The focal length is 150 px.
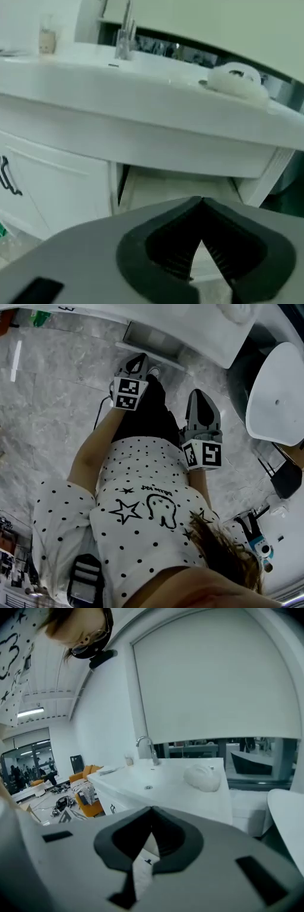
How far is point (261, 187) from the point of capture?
254 mm

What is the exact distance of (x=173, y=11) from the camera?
19.91 inches

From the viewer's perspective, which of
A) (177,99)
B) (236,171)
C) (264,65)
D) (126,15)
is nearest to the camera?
(177,99)

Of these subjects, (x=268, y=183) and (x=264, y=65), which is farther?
(x=264, y=65)

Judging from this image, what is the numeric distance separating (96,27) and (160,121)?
76.8 cm

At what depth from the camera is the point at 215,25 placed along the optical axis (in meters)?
0.502

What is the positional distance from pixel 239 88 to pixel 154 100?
25.0 cm

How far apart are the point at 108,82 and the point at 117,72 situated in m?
0.014

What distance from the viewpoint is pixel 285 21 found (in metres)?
0.375

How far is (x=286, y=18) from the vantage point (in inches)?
14.21

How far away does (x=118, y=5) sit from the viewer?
0.528 metres

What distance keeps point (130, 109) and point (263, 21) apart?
86.5cm

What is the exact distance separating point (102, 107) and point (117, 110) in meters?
0.018

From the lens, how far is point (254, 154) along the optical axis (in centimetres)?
20.8

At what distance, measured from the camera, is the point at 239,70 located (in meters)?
0.314

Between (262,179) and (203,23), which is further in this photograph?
(203,23)

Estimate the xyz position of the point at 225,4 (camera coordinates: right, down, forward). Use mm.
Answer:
(299, -706, 426)

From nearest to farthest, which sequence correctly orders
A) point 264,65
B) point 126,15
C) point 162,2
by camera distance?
1. point 126,15
2. point 162,2
3. point 264,65

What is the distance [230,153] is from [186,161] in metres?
0.072

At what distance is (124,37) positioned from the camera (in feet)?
1.387

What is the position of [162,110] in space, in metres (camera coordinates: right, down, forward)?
(0.011, -0.048, 0.169)

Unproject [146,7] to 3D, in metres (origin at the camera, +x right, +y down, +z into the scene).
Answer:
(-0.078, -0.668, 0.515)

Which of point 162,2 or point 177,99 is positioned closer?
point 177,99
